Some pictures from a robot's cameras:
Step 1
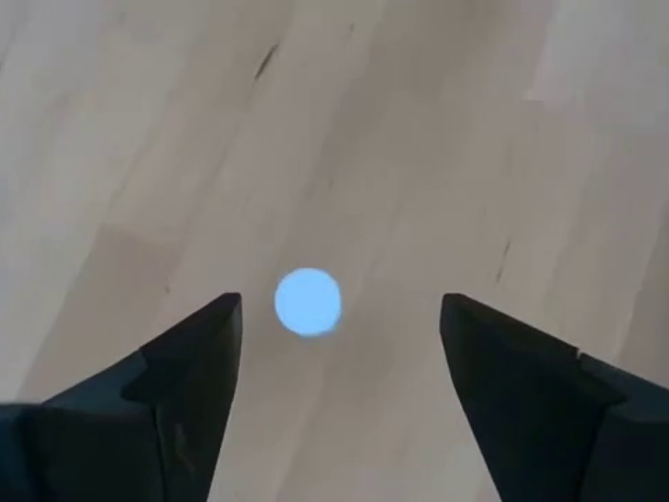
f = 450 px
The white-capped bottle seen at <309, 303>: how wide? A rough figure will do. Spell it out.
Twenty-six millimetres.
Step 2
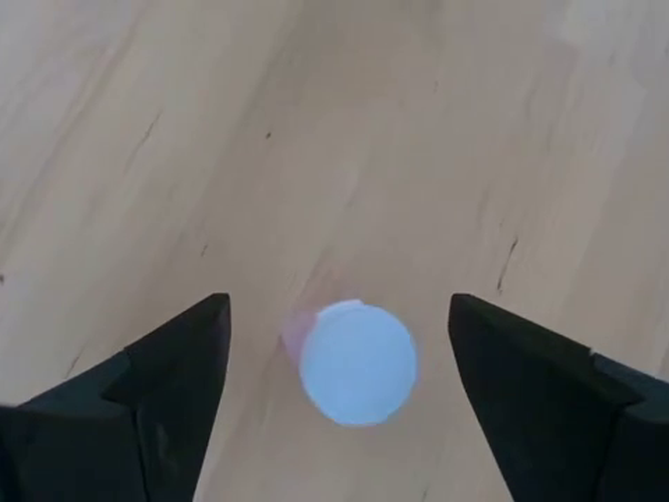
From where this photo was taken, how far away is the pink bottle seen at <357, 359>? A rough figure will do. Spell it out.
One hundred millimetres.
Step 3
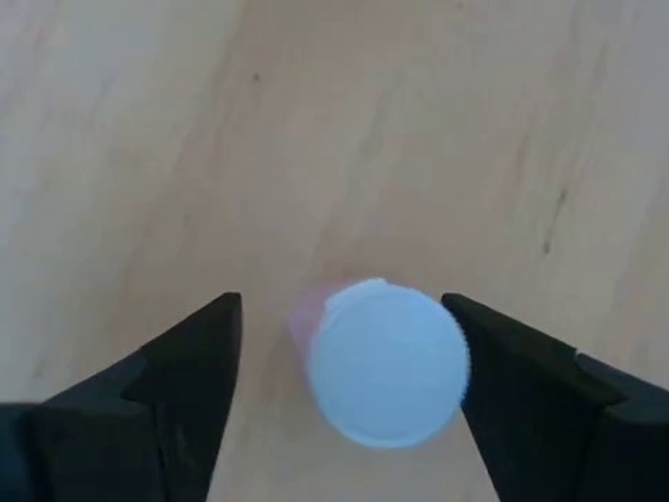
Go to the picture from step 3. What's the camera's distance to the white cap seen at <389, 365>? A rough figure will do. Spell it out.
Seventy-one millimetres.
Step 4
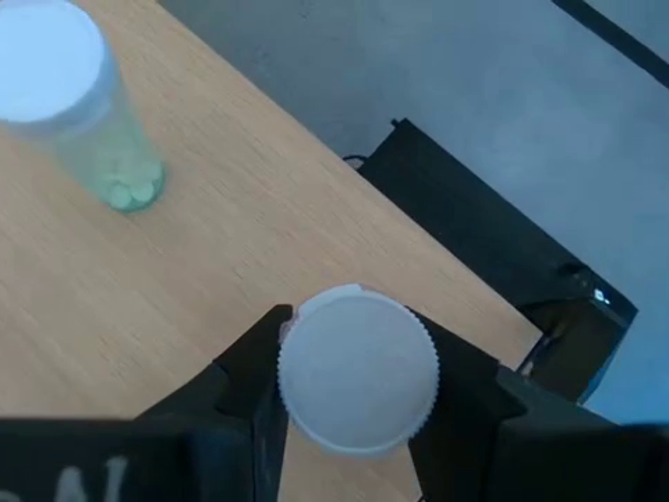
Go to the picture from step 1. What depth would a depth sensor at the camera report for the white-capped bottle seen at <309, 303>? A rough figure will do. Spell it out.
One hundred seventy-seven millimetres.
